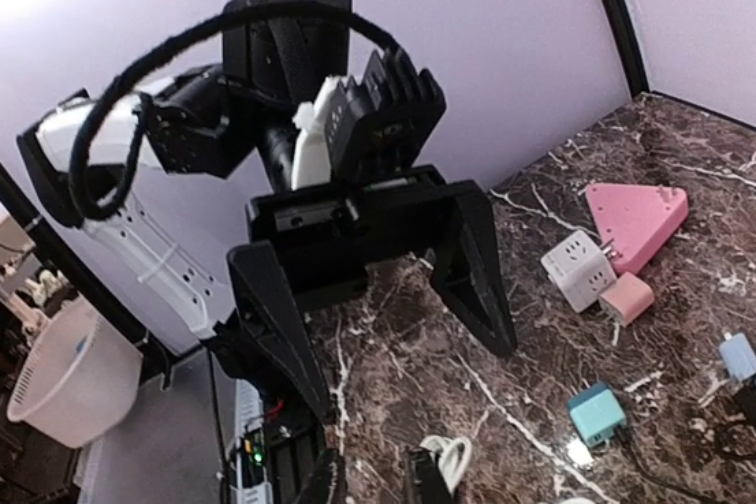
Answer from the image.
A gripper heading camera-right to come level with the teal adapter halts here. Which error is this, stopped short or overshot?
=> stopped short
Hit the white plug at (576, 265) from its left side, as seen in the image: would it move toward the picture's middle?
=> no
Suppose the teal adapter gets bumped leftward in the photo. Does that move it toward the centre?
=> yes
Suppose another picture is butted against this photo's left edge. Is the white plug nearer that shared border than the opposite edge?
=> no
Compared with the white plug, does the teal adapter have more room between it and the photo's top edge?
=> yes
